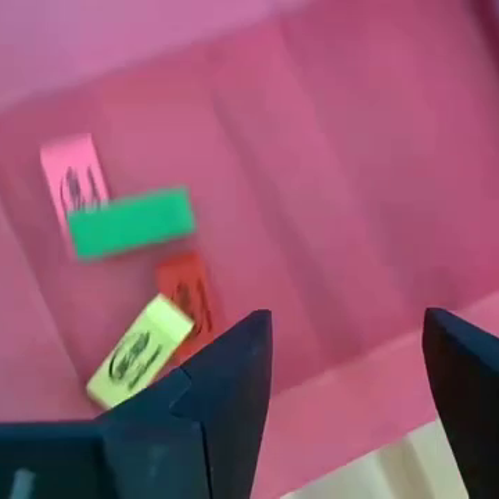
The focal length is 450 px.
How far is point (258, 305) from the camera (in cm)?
20.8
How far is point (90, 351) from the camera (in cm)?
19.8
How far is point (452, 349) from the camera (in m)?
0.09
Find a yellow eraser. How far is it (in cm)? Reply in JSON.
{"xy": [155, 334], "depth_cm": 19.0}
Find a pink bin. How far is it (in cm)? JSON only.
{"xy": [410, 143], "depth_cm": 22.0}
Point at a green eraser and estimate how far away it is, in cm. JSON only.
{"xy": [150, 219], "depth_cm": 19.2}
